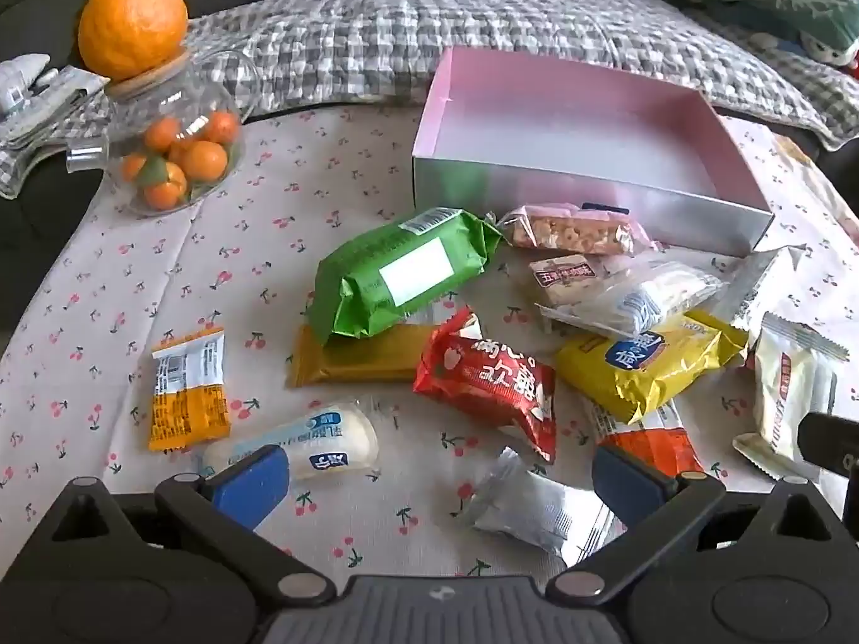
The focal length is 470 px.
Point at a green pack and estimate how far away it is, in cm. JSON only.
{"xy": [385, 272], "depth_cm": 22.7}
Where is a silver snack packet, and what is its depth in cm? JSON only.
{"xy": [564, 520], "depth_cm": 16.9}
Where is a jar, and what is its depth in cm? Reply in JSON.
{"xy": [171, 141], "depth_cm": 32.6}
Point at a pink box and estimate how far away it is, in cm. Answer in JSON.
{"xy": [512, 127], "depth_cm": 38.2}
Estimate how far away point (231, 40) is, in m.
0.46
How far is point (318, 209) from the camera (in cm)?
33.1
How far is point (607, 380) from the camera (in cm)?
19.7
